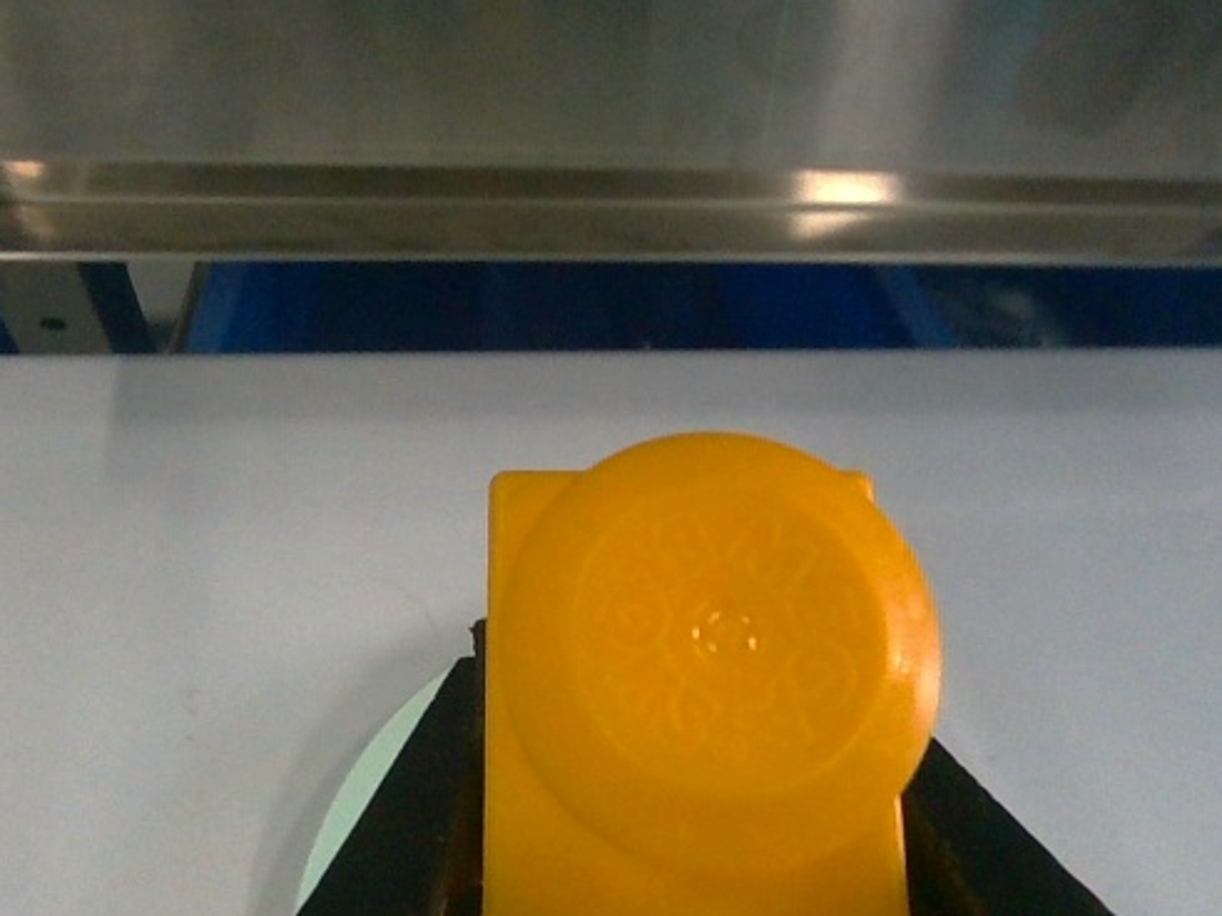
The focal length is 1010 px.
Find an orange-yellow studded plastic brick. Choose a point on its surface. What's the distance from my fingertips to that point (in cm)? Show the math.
Where the fingertips would meet: pixel (644, 702), depth ≈ 10.0 cm
Orange-yellow studded plastic brick: pixel (718, 648), depth ≈ 6.6 cm
Forward = object depth - fingertip depth = 6.6 - 10.0 = -3.4 cm
Right of the fingertips ≈ 0.2 cm
Down from the fingertips ≈ -1.1 cm
Total distance = √(forward² + right² + down²) = √((-3.4)² + 0.2² + (-1.1)²) = 3.6 cm
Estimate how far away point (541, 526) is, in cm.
7.5
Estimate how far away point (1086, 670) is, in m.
0.319
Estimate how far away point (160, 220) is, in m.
0.285
